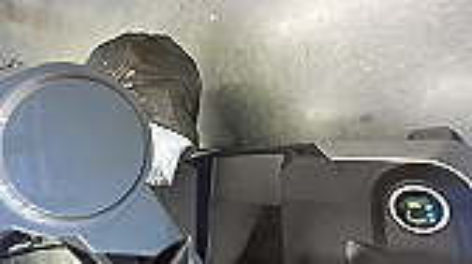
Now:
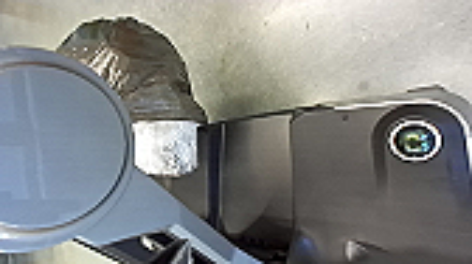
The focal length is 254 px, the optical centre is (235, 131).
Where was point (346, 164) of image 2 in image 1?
[341, 224]
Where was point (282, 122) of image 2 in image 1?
[274, 162]
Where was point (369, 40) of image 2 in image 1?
[372, 70]
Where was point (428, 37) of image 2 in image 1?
[437, 71]
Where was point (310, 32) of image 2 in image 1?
[310, 58]
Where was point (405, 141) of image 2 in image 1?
[407, 208]
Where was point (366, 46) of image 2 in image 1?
[369, 76]
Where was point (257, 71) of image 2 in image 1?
[254, 96]
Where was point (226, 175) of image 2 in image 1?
[214, 214]
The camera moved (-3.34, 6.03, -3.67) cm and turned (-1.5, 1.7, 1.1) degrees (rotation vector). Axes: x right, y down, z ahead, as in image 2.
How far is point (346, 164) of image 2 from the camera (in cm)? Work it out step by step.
Same point in image 1: (341, 224)
Lens distortion: small
Without the rotation = (341, 224) rotated by (1.5, -1.7, -1.1) degrees = (333, 214)
Shift in y = 214 − 164 = 50 px
Pixels from centre = 214 − 131 = 83 px
Depth = (focal length × move down − pixels from centre × move ahead) ÷ shift = (254 × 6.03 − 83 × (-3.67)) ÷ 50 = (1531.62 − (-304.61)) ÷ 50 = 1836.23 ÷ 50 = 36.7 cm
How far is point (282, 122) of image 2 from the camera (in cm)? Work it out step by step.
Same point in image 1: (274, 162)
Lens distortion: small
Without the rotation = (274, 162) rotated by (1.5, -1.7, -1.1) degrees = (267, 154)
Shift in y = 154 − 122 = 32 px
Pixels from centre = 154 − 131 = 23 px
Depth = (focal length × move down − pixels from centre × move ahead) ÷ shift = (254 × 6.03 − 23 × (-3.67)) ÷ 32 = (1531.62 − (-84.41)) ÷ 32 = 1616.03 ÷ 32 = 50.5 cm
